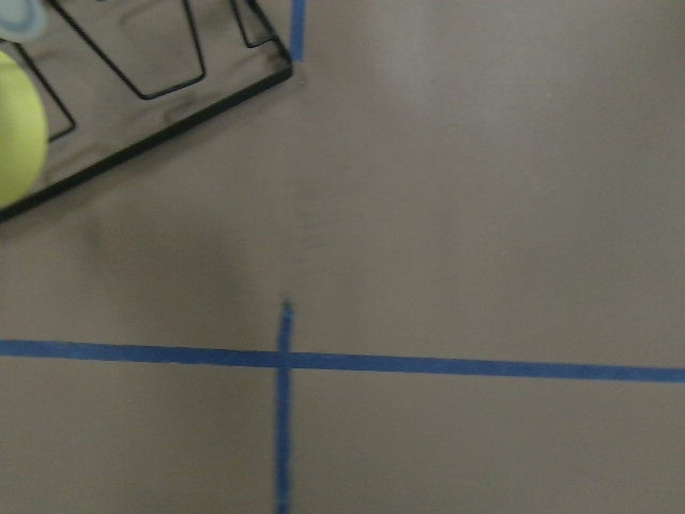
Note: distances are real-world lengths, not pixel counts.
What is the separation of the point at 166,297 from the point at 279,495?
14.0 centimetres

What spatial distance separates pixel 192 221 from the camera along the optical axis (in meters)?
0.32

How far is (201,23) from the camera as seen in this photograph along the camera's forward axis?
13.52 inches

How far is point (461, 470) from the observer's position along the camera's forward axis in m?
0.32

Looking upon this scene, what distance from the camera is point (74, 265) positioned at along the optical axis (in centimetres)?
30.7

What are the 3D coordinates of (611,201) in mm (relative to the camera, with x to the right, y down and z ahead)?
(197, -43, 364)

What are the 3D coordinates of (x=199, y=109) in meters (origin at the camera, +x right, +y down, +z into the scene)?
(-0.095, -0.100, 0.331)

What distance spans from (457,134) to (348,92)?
83 millimetres

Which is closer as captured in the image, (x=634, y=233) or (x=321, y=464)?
(x=321, y=464)

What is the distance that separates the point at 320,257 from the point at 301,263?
0.01 metres

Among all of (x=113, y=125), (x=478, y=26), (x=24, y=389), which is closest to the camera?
(x=24, y=389)

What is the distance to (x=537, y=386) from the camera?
333mm

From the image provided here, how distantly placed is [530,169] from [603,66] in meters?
0.11

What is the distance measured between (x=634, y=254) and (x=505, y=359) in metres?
0.13

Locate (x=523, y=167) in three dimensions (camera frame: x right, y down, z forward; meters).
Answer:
(0.131, -0.067, 0.360)

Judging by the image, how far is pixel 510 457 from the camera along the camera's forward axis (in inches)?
12.70

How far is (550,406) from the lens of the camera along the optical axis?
332mm

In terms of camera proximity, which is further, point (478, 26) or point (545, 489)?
point (478, 26)

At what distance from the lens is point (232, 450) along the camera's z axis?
0.30m

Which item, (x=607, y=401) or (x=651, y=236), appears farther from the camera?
(x=651, y=236)

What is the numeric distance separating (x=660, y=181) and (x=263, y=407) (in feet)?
1.09

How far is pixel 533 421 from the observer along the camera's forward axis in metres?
0.33

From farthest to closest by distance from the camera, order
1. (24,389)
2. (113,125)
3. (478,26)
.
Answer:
(478,26)
(113,125)
(24,389)
